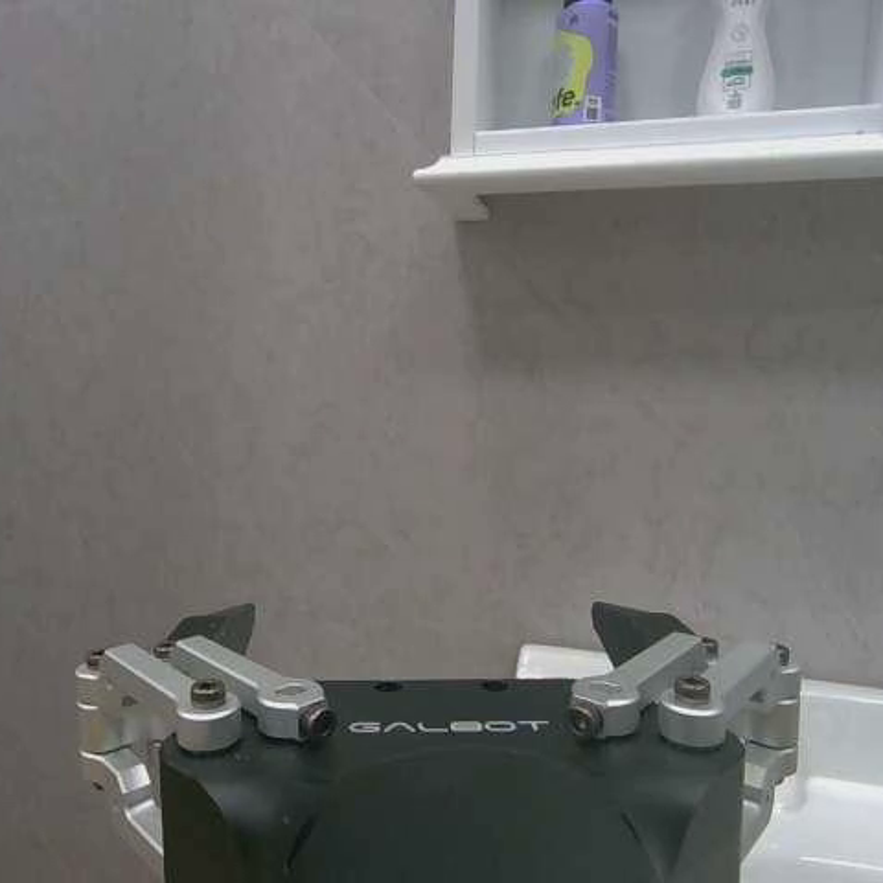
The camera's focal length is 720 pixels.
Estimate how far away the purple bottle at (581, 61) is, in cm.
51.1
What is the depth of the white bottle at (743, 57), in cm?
45.2
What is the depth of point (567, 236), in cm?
58.9
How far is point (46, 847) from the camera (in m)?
0.85
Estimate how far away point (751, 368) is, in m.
0.56
